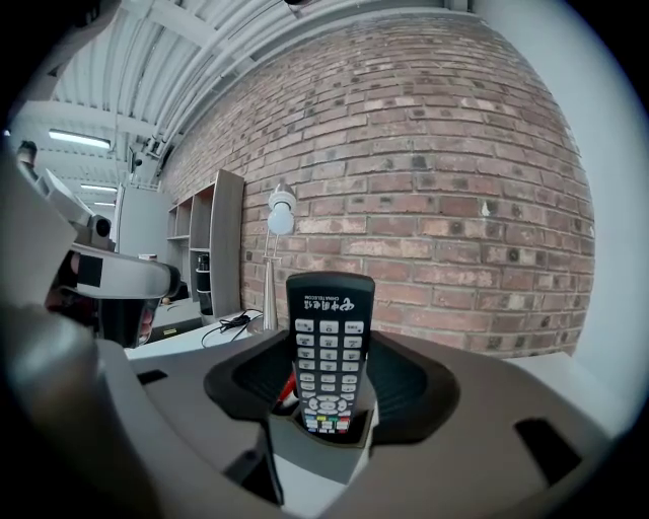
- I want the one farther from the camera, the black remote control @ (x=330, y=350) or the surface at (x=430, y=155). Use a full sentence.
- From the camera's viewpoint, the farther of the black remote control @ (x=330, y=350) and the surface at (x=430, y=155) is the surface at (x=430, y=155).
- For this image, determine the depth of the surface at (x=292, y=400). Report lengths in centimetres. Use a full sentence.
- The estimated depth of the surface at (x=292, y=400) from the camera is 15.1 cm.
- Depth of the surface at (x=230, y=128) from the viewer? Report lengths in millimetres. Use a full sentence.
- The surface at (x=230, y=128) lies at roughly 725 mm from the camera.
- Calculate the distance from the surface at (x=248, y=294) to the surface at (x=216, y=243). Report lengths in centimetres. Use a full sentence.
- As the crow flies, the surface at (x=248, y=294) to the surface at (x=216, y=243) is 25.7 cm.
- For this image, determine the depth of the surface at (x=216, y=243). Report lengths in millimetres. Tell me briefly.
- The surface at (x=216, y=243) sits 529 mm from the camera.
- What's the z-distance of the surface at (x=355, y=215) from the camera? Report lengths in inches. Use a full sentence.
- In this image, the depth of the surface at (x=355, y=215) is roughly 16.7 in.
